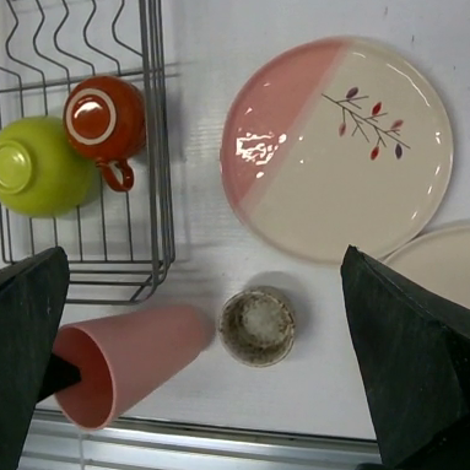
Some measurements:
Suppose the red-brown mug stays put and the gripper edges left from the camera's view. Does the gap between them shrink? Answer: Yes
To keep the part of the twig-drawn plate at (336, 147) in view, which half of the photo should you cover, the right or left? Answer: Left
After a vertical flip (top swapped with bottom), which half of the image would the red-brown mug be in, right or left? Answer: Left
